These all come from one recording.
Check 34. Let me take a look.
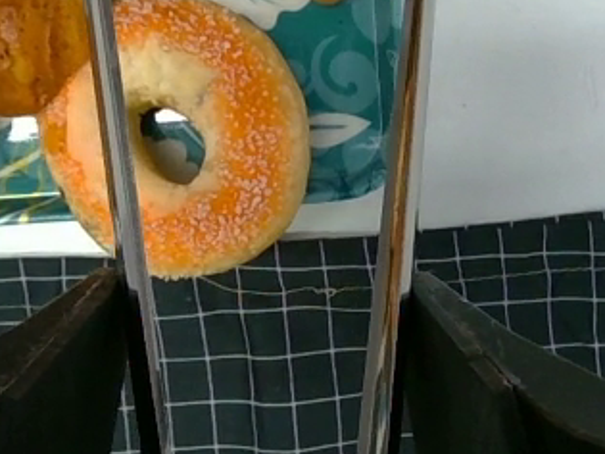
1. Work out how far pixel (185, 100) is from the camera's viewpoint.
About 9.1 in
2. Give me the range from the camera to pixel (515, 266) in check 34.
About 10.9 in
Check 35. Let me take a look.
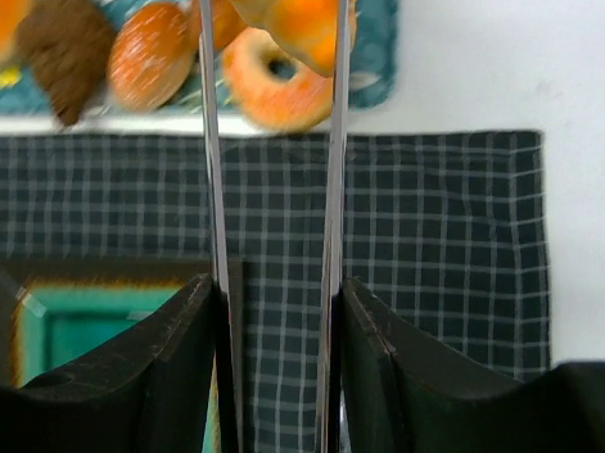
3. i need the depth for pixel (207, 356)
About 3.3 in
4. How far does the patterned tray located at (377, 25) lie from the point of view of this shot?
About 14.4 in
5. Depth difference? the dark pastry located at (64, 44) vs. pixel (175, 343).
About 9.9 in
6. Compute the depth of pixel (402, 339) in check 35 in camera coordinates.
About 3.5 in
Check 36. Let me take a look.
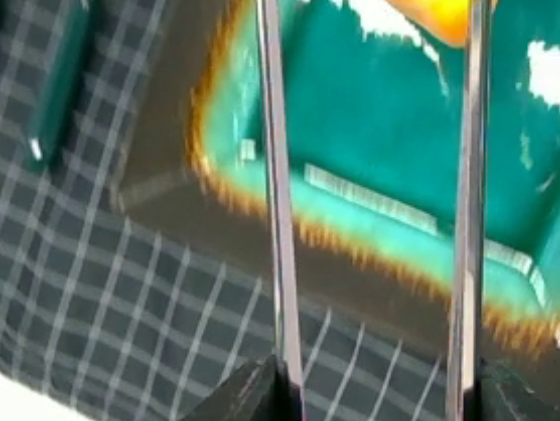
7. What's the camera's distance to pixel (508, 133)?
About 11.4 in
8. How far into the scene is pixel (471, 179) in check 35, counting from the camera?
About 14.1 in
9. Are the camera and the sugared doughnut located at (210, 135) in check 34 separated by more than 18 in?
No
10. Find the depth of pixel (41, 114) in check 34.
About 9.2 in
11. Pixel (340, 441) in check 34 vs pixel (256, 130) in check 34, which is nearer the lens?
Pixel (256, 130) in check 34
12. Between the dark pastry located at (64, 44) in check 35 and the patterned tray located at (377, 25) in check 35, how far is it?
About 8.8 in
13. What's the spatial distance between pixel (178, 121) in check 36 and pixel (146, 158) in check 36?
About 0.8 in
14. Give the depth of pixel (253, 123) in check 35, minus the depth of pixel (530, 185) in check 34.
2.6 in
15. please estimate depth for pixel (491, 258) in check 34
About 10.9 in
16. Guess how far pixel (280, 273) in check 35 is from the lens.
About 14.5 in
